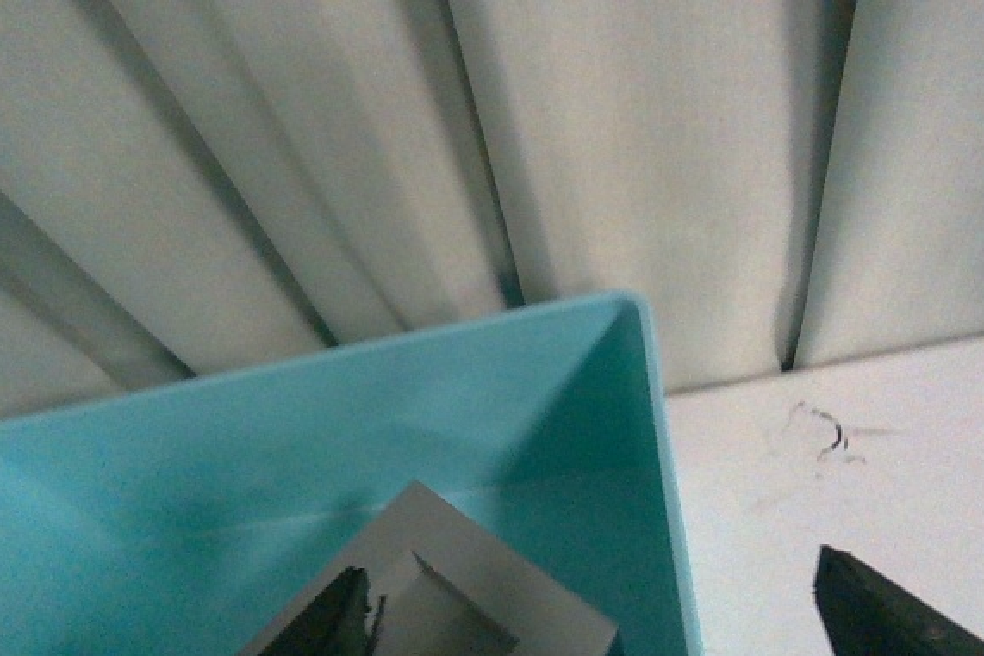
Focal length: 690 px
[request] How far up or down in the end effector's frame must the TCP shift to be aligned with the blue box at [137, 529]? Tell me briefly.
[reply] The gripper should go 16.9 cm down.
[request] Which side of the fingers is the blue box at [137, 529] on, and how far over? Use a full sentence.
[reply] The sideways correction needed to align the end effector with the blue box is 21.2 cm to the left.
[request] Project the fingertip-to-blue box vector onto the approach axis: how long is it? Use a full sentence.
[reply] The gripper's remaining advance to be level with the blue box is 21.7 cm.
